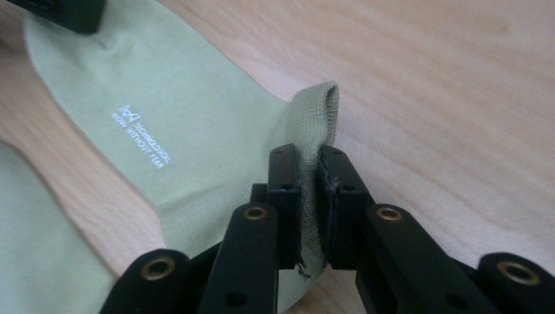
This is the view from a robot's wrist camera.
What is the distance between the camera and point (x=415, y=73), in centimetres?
14.4cm.

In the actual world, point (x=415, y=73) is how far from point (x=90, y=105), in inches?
6.4in.

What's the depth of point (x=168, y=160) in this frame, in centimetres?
11.9cm.

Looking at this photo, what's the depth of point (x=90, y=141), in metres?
0.142m.

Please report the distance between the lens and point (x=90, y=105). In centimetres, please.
13.8cm.

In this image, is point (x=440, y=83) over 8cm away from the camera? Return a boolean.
True

